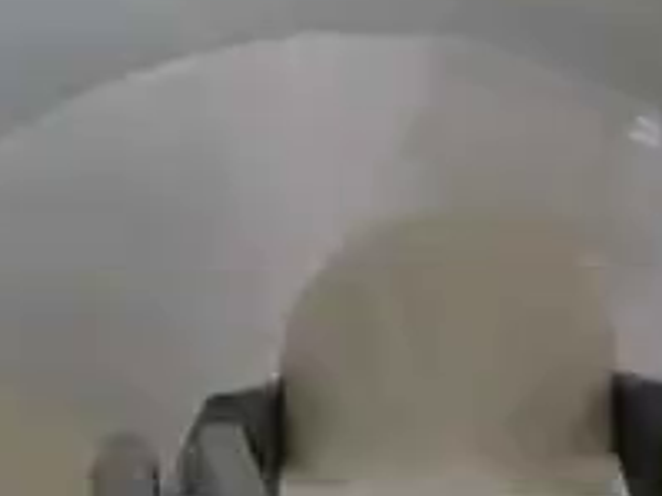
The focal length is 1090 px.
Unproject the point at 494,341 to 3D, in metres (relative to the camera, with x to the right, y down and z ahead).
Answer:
(0.029, 0.016, 0.190)

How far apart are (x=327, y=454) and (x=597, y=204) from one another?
0.346 ft

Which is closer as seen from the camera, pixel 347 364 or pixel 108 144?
pixel 347 364

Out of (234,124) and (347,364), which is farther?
(234,124)

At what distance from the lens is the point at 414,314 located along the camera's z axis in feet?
0.64

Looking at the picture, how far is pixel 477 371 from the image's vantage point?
0.619 feet

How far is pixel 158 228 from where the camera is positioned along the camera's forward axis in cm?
25.9

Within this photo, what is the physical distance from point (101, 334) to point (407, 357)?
0.10 m

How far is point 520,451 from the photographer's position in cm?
18.5

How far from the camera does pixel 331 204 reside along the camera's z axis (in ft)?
0.86

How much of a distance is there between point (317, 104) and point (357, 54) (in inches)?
0.59

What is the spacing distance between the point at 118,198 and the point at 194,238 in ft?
0.07

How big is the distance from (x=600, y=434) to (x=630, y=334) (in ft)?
0.28

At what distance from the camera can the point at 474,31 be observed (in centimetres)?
28.1

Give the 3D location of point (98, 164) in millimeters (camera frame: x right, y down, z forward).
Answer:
(-53, -19, 252)

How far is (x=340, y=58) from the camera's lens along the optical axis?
250 mm

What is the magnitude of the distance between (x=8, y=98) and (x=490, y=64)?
0.400 ft

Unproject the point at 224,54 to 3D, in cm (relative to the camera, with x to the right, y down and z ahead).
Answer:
(-2.4, -4.5, 24.9)

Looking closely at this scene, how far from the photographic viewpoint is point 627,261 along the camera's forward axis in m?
0.26

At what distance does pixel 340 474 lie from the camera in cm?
18.7
